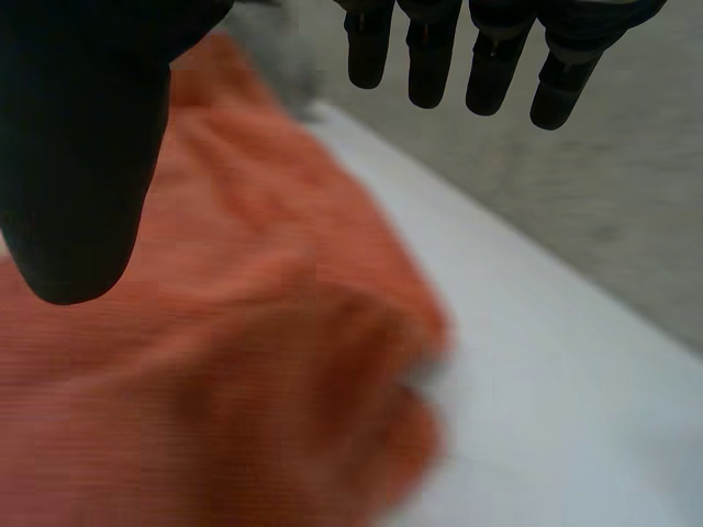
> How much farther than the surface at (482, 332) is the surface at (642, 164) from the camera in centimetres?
21.1 centimeters.
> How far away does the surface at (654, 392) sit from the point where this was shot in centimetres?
41.3 centimeters.
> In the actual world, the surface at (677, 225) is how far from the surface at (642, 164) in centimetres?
9.3 centimeters.
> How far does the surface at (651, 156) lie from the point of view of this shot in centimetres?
57.2 centimeters.
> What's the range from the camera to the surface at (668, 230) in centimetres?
57.4 centimeters.
